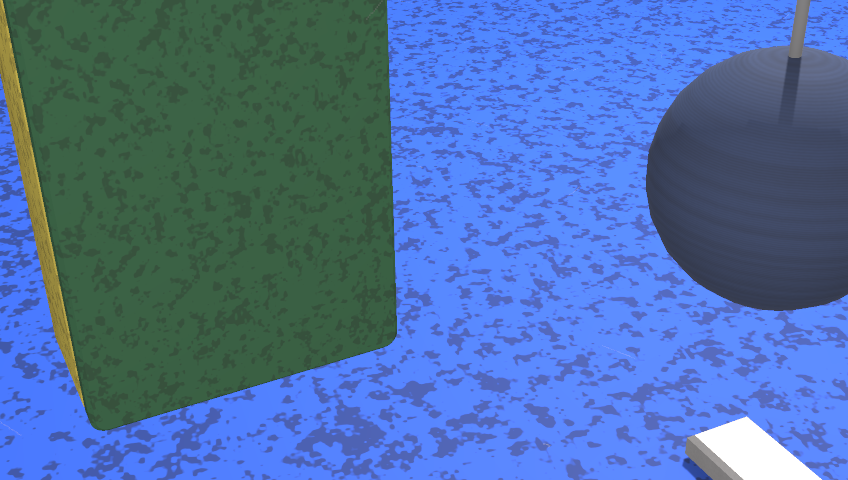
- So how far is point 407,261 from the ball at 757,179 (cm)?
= 34.5
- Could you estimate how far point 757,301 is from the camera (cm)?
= 27.9
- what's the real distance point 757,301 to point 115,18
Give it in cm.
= 16.8
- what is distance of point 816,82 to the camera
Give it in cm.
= 26.3
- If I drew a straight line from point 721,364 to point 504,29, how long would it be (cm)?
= 46.6
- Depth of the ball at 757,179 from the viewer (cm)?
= 25.9
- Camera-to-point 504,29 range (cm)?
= 91.3
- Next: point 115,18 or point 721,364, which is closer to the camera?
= point 115,18
